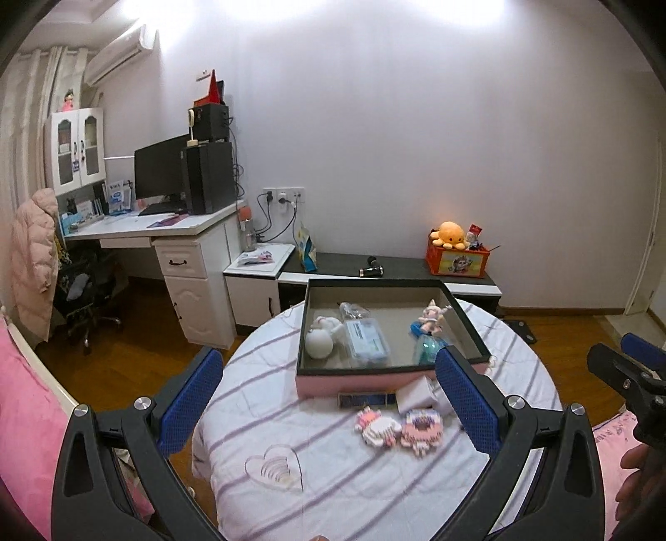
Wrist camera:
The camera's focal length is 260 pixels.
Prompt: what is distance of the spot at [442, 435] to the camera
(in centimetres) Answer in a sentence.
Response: Relative to the camera, the spot at [442, 435] sits at a depth of 26 centimetres.

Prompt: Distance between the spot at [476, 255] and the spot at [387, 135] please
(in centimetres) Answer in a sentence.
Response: The spot at [476, 255] and the spot at [387, 135] sit about 80 centimetres from each other.

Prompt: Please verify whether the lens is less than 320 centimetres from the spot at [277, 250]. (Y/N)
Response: Y

